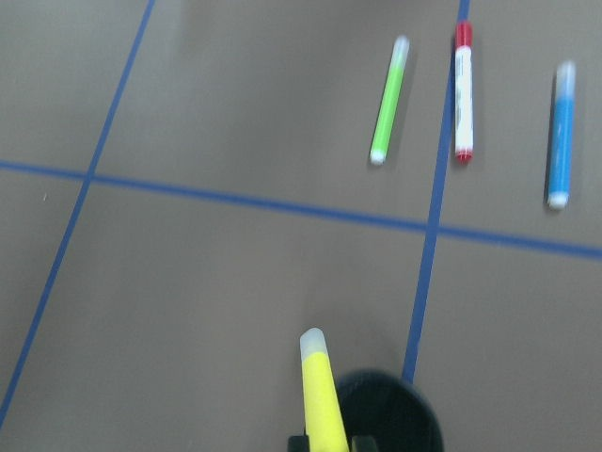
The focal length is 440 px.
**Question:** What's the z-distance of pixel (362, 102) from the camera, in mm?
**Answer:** 467mm

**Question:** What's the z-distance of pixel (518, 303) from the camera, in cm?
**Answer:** 37.4cm

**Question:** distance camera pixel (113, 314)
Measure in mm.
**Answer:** 467mm

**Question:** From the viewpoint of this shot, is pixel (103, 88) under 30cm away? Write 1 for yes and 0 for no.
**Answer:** 0

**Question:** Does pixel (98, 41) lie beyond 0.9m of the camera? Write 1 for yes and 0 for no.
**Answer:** 0

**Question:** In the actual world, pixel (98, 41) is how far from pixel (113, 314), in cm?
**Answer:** 37.5cm

